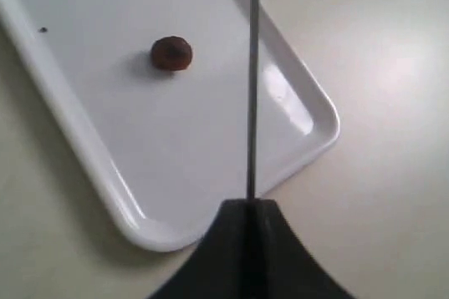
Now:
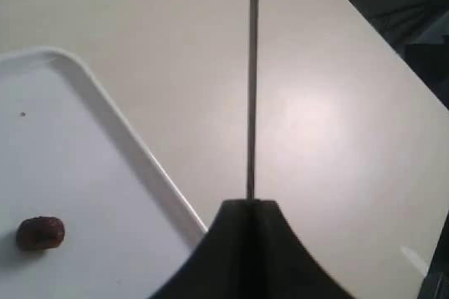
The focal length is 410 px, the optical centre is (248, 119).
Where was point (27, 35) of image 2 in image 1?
out of view
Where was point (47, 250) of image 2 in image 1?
[175, 72]
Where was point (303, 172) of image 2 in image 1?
[418, 58]
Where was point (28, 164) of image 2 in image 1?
[156, 0]
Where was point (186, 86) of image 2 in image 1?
out of view
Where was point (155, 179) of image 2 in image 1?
[270, 34]
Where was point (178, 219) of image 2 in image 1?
[291, 73]
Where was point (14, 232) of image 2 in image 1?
[147, 53]
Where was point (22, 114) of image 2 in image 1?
out of view
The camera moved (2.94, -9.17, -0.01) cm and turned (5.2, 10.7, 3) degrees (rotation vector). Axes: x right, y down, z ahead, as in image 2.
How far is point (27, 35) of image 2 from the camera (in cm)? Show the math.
In image 1: out of view, so can't triangulate
Estimated depth ≈ 36.7 cm
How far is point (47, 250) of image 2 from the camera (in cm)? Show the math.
In image 1: (175, 72)
Lens distortion: small
Without the rotation = (175, 72) rotated by (-5.2, -10.7, -3) degrees = (91, 114)
Disparity in y = 114 - 250 = -136 px
Pixels from centre = 114 - 119 = -5 px
Depth = (focal length · move down - pixels from centre · move ahead) / disparity = (410 · (-9.17) - (-5) · (-0.01)) / (-136) = (-3759.7 - 0.05) / (-136) = -3759.75 / (-136) = 27.6 cm
